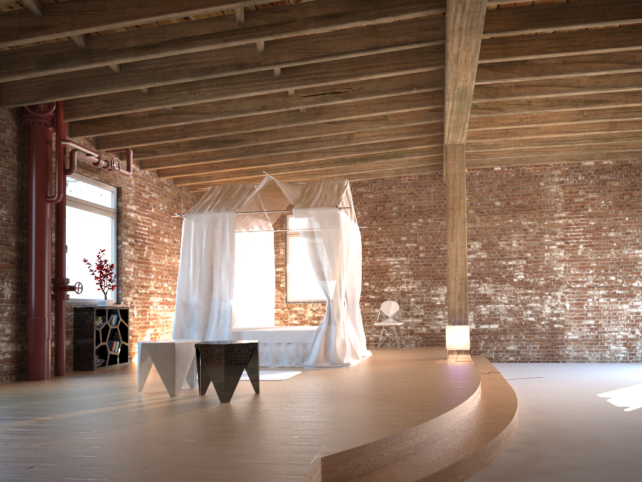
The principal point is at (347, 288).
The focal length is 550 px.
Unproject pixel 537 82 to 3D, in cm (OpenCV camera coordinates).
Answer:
(236, -259, 695)

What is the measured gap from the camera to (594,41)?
573 centimetres

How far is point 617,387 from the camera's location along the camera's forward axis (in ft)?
23.2

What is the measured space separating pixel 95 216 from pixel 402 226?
5451 millimetres

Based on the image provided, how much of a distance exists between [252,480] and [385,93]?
17.5ft

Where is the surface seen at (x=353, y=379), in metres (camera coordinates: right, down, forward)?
(0.06, 0.98, 5.97)

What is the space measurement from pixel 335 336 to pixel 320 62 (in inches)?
131

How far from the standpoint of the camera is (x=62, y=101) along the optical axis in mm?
6504

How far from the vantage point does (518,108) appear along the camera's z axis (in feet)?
24.8

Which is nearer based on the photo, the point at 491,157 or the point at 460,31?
the point at 460,31

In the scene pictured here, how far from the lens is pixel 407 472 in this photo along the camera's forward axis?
3125 millimetres

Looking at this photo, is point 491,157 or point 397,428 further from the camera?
point 491,157

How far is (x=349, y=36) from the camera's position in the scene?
556cm

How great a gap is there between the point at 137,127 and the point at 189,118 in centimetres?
72

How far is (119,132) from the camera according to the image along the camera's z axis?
23.9ft

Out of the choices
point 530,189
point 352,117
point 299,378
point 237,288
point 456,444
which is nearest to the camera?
point 456,444

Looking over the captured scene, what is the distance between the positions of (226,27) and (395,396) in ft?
12.2

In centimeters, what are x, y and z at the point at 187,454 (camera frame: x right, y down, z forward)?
(-87, 89, 298)

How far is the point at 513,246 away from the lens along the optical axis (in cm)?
1040

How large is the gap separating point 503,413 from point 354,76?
3908 millimetres

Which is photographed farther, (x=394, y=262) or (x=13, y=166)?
(x=394, y=262)

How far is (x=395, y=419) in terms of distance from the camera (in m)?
3.80

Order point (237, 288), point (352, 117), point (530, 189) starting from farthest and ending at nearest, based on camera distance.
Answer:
point (530, 189)
point (237, 288)
point (352, 117)
